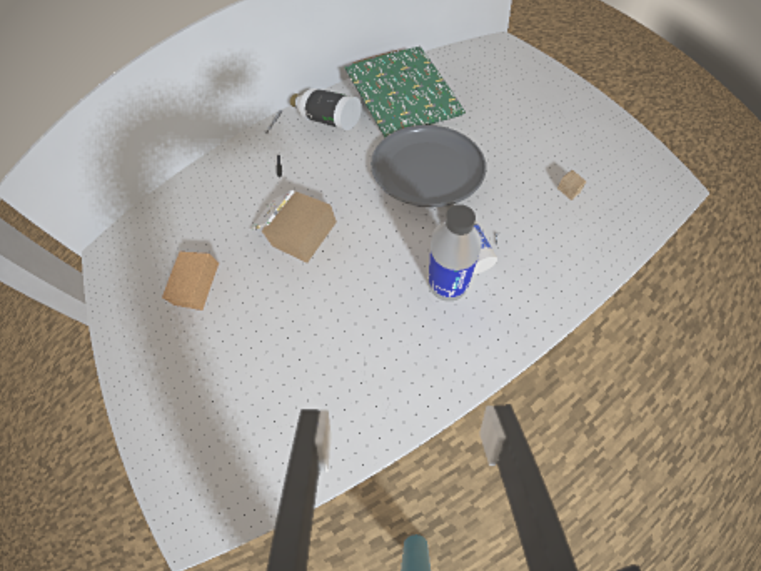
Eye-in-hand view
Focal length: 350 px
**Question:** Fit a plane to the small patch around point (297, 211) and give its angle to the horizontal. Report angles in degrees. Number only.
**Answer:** 0

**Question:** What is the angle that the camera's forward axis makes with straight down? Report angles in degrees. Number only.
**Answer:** 25

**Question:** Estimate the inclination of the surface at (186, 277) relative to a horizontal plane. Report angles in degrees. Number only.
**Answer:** 0

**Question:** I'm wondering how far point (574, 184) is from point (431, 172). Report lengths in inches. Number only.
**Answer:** 9.6

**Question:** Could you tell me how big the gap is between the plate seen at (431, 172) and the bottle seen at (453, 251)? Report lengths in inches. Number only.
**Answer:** 3.6

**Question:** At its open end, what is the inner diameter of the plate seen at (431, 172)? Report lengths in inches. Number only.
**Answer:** 7.3

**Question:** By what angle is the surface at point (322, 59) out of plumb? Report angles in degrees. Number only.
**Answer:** 0

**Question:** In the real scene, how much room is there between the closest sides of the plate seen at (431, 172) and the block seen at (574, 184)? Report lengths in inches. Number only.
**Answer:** 5.1

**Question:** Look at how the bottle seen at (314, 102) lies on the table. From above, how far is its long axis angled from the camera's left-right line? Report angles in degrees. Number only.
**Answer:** 32

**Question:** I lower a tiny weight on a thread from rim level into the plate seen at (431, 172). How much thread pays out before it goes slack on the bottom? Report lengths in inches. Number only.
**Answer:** 0.8

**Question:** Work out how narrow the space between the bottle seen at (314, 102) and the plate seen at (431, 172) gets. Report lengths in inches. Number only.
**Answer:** 3.4

